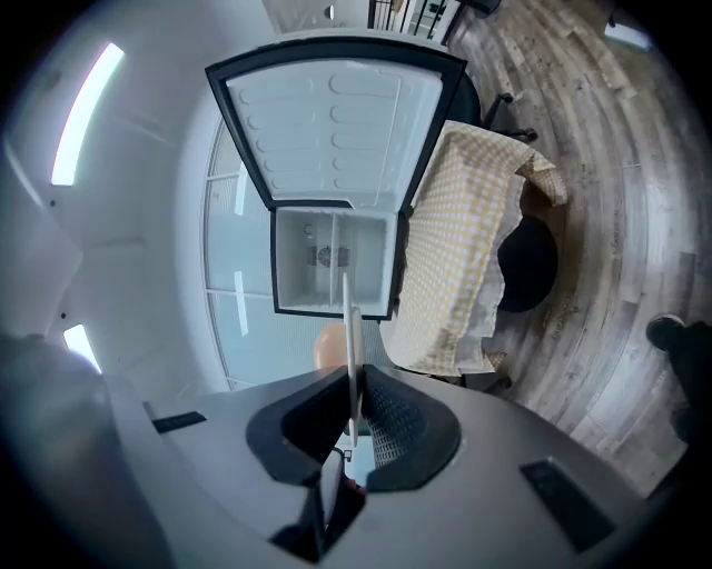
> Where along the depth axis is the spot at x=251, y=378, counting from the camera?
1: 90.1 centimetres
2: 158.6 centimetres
2
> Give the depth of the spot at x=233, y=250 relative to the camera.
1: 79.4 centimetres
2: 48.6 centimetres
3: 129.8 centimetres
3
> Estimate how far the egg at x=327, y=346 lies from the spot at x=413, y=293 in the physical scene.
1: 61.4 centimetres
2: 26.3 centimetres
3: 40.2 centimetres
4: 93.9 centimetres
3
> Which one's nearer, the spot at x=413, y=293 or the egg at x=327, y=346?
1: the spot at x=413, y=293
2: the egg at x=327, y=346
2
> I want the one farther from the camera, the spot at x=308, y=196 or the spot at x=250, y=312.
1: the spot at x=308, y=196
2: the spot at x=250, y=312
2
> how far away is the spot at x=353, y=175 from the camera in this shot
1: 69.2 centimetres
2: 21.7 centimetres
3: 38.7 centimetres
3
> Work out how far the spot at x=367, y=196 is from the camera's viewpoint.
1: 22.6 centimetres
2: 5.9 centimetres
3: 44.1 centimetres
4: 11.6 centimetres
3
